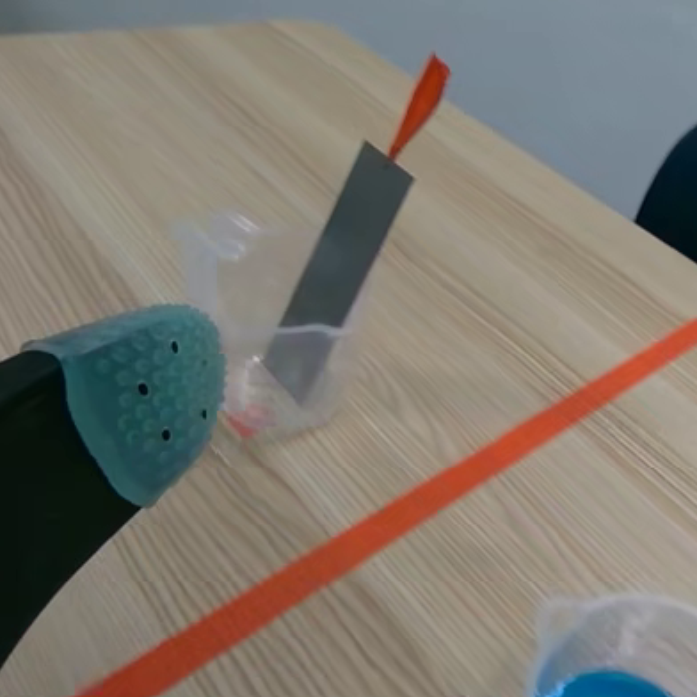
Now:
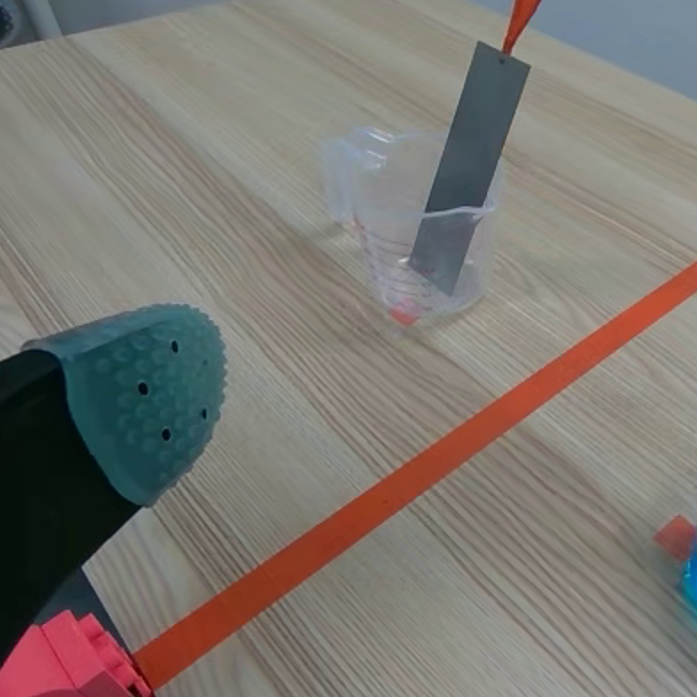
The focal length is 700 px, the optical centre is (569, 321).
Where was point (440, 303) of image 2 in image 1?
[288, 413]
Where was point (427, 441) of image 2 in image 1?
[236, 587]
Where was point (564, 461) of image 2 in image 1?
[393, 624]
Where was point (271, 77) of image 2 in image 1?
[158, 122]
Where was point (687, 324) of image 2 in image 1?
[558, 463]
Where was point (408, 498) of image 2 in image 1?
[197, 663]
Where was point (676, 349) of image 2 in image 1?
[542, 492]
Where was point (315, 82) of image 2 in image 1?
[207, 135]
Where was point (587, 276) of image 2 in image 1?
[460, 395]
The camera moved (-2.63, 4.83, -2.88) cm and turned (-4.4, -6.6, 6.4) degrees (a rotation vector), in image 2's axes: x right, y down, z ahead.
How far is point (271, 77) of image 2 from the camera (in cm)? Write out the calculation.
In image 1: (158, 122)
Lens distortion: too large to triangulate
Depth ≈ 66.4 cm
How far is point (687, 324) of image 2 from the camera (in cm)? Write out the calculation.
In image 1: (558, 463)
Lens distortion: small
Corrected for the turn = (558, 463) rotated by (4.4, 6.6, -6.4) degrees = (651, 404)
Disparity in y = 404 - 324 = 80 px
Pixels from centre = 404 - 321 = 83 px
Depth = (focal length × move down - pixels from centre × move ahead) / disparity = (700 × 4.83 - 83 × (-2.88)) / 80 = (3381 - (-239.04)) / 80 = 3620.04 / 80 = 45.3 cm
